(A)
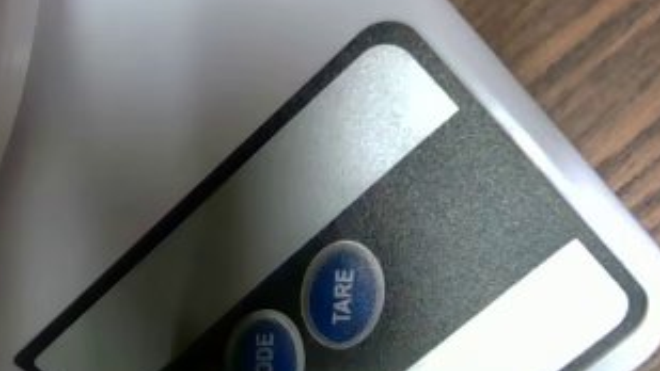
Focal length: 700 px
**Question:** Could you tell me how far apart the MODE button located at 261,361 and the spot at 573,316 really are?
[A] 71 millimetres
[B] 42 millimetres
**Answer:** [B] 42 millimetres

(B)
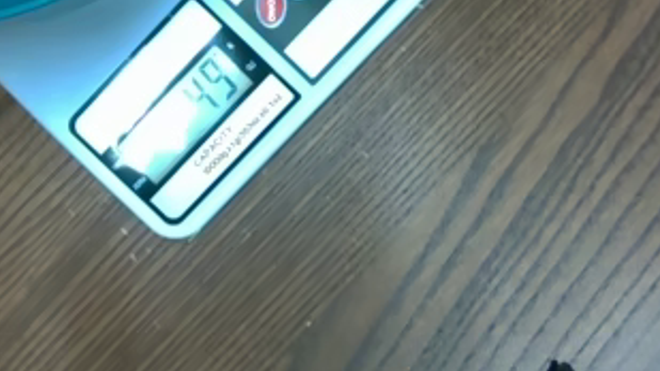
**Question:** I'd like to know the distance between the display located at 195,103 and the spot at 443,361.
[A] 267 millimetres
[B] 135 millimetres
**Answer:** [B] 135 millimetres

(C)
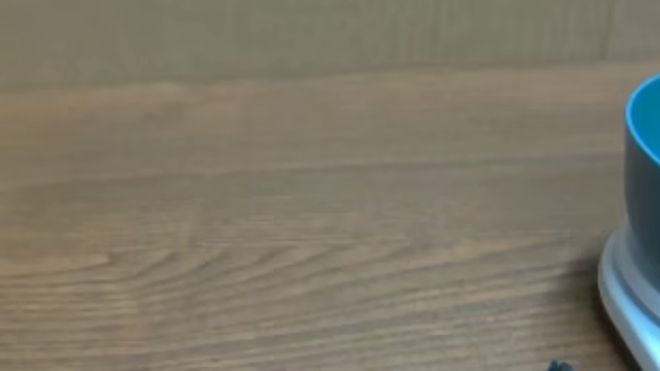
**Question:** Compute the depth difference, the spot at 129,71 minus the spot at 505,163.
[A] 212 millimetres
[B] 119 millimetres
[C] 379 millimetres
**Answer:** [B] 119 millimetres

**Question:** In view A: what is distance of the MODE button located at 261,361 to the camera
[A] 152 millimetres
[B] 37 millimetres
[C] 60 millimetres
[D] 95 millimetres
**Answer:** [D] 95 millimetres

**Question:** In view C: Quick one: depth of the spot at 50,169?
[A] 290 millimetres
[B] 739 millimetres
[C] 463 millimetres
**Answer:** [C] 463 millimetres

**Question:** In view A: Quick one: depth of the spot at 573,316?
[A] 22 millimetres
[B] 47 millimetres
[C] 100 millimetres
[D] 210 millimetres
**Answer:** [C] 100 millimetres

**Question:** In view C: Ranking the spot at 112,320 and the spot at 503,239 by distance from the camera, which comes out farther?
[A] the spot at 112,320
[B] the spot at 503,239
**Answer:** [B] the spot at 503,239

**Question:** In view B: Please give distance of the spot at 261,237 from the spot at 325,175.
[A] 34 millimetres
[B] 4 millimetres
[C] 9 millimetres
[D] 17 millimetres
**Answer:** [A] 34 millimetres

